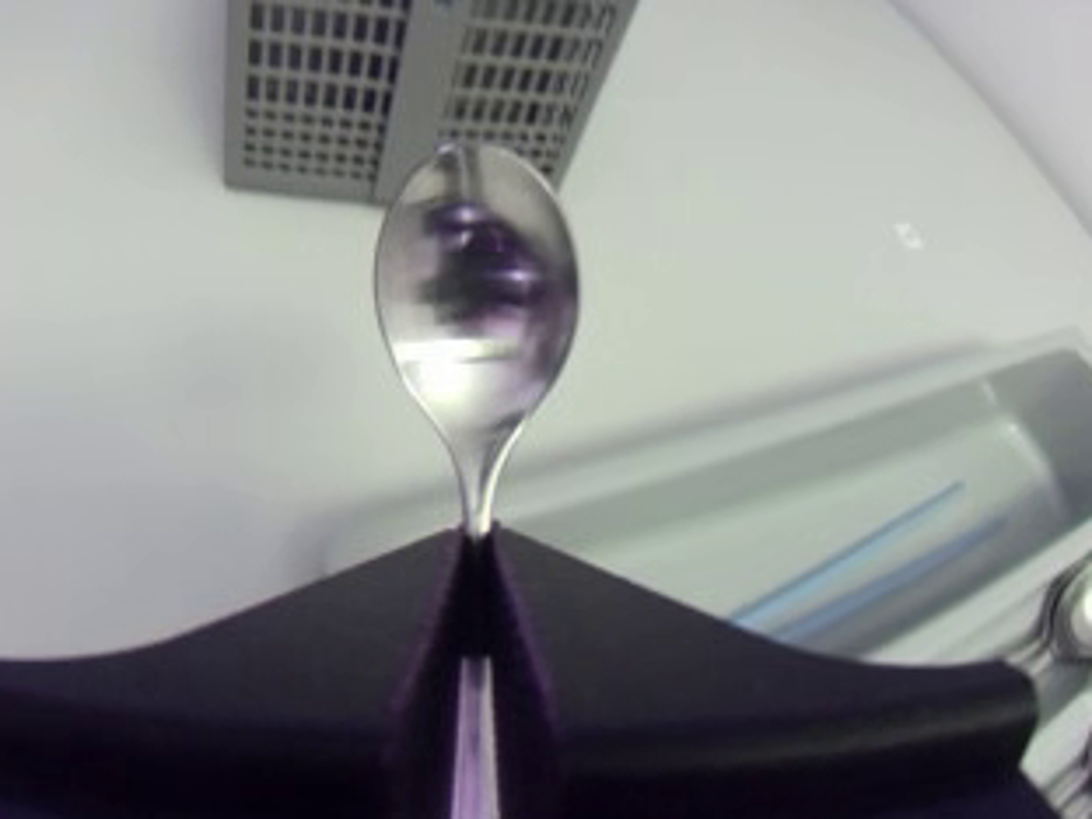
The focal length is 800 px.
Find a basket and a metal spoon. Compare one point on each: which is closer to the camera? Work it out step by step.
Basket: pixel (414, 47), depth ≈ 24.7 cm
Metal spoon: pixel (453, 288), depth ≈ 10.8 cm
Compare the depths: 10.8 < 24.7
Answer: metal spoon
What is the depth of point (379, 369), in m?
0.278
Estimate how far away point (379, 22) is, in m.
0.248
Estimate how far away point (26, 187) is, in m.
0.288
